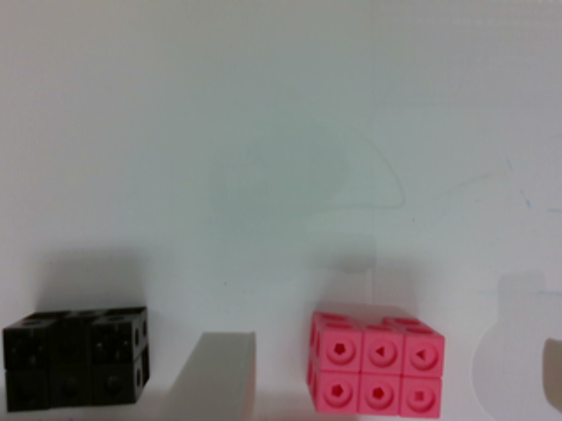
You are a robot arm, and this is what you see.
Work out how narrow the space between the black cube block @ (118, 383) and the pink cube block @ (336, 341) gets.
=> 8 cm.
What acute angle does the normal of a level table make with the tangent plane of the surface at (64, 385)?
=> 88 degrees.
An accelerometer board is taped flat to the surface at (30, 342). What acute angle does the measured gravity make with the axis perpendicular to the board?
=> 3 degrees.
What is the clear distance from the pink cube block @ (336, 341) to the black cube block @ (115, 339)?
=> 8 cm.
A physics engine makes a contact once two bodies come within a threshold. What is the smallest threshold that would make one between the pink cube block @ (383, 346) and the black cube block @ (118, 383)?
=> 10 cm.
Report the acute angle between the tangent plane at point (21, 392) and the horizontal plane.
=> 6 degrees.
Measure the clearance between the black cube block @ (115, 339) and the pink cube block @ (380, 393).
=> 10 cm.
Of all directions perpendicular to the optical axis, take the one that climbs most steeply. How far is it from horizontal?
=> 4 degrees.
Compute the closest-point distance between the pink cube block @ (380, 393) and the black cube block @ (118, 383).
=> 10 cm.
